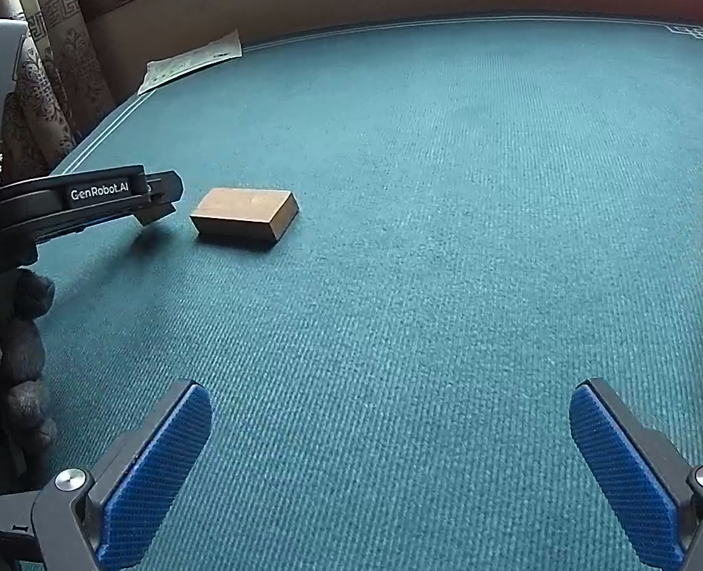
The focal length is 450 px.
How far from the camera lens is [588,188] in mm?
218

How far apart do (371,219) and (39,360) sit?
18.2 centimetres

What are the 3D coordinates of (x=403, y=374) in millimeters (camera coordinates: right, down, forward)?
(20, 34, 171)

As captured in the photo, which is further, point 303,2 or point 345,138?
point 303,2

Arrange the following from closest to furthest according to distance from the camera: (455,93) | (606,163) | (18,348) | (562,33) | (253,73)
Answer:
(18,348) < (606,163) < (455,93) < (562,33) < (253,73)

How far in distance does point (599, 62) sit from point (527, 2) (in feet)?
0.728

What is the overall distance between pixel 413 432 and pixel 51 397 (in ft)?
0.617

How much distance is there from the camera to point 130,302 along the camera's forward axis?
236 millimetres

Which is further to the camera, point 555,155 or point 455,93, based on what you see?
point 455,93

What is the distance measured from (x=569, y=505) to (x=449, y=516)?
1.54 inches

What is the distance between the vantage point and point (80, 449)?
0.175 metres

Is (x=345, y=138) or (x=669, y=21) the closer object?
(x=345, y=138)

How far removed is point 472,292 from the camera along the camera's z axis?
0.625 ft

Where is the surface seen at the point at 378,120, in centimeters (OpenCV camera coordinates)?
(1.8, -11.9, 31.3)

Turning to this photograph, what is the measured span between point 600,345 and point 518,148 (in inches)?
5.77

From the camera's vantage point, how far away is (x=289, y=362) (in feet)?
0.614

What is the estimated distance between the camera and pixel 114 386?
0.197 metres

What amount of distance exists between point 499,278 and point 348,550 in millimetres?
128

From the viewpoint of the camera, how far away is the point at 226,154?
0.330 metres

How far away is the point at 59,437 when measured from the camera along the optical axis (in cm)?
18.2

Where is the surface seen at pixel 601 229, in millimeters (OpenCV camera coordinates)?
(121, -26, 196)

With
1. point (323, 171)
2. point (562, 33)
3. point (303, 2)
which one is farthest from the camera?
point (303, 2)

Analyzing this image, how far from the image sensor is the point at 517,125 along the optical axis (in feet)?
0.895
